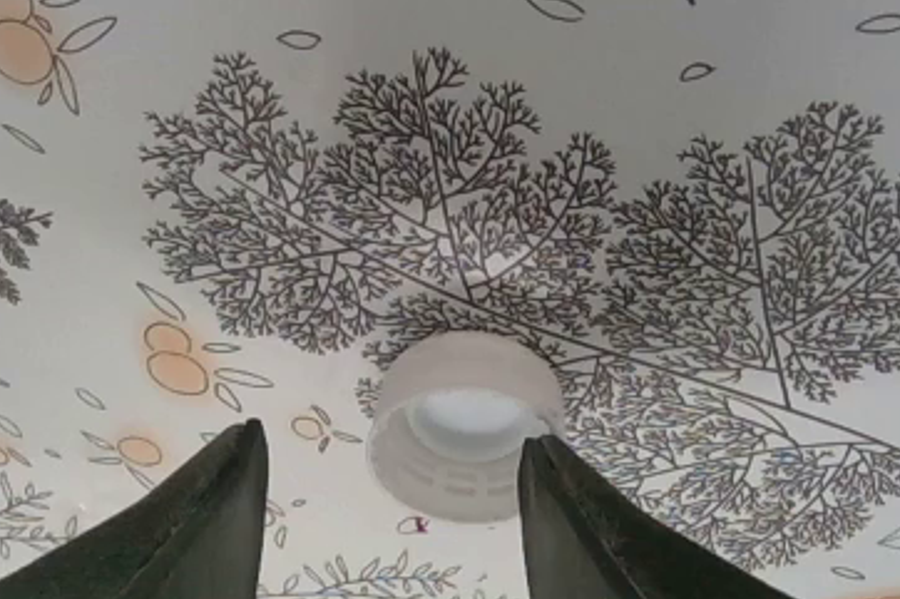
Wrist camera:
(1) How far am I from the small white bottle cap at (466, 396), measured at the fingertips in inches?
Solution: 0.7
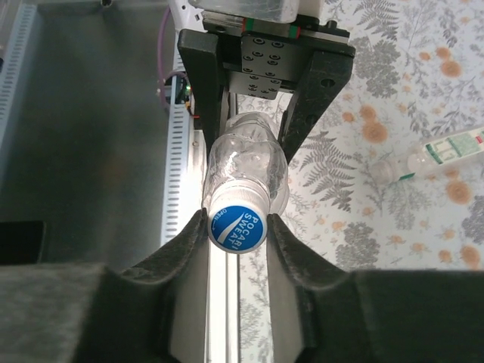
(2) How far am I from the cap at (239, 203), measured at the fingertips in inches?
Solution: 0.7
